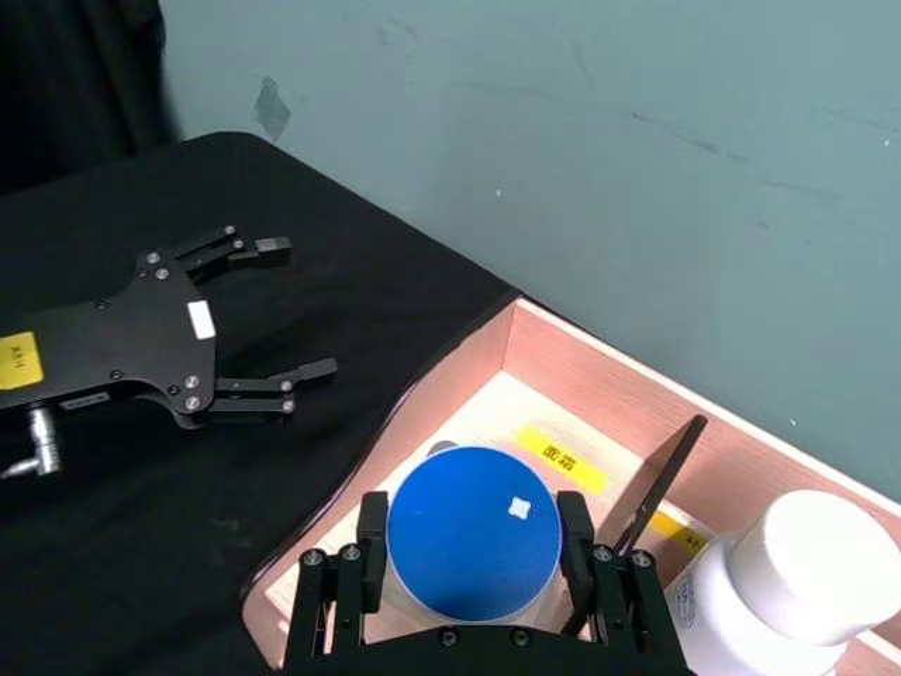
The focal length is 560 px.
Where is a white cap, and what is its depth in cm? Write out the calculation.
Position in the image: (814, 569)
Opposite edges: (768, 624), (873, 518)
Apparent size = √((873 − 768)² + (624 − 518)²) = 149 px
Physical size ≈ 4.1 cm
Distance = focal length × physical size ÷ apparent size = 560 × 4.1 ÷ 149 = 15.4 cm
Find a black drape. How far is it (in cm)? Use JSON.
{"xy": [79, 59], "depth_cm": 68.5}
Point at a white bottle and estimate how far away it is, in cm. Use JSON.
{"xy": [775, 599], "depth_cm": 14.6}
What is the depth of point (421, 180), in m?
0.543
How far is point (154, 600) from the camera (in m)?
0.300
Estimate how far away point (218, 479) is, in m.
0.356
